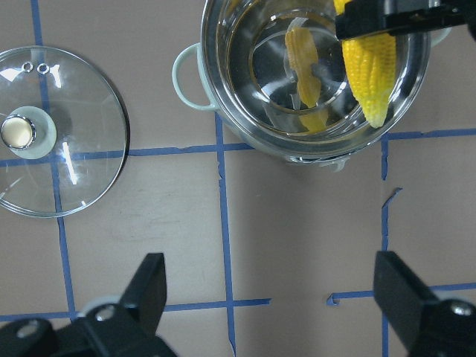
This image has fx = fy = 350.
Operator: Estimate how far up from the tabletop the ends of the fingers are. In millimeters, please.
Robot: Around 353 mm
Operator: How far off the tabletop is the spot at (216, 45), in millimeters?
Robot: Around 133 mm
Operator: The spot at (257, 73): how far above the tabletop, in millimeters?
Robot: Around 39 mm
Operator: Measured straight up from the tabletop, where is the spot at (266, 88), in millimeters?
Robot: Around 39 mm
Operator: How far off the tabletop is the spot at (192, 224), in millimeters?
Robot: Around 0 mm
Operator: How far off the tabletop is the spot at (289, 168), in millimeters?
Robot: Around 0 mm
